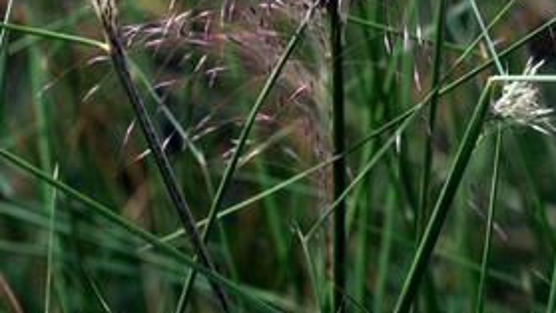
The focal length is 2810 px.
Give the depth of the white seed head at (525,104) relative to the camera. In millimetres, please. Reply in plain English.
It's 679 mm away.

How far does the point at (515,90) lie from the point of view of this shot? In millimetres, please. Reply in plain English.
About 681 mm from the camera.

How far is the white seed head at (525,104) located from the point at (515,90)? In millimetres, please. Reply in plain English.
Best guess: 5 mm.

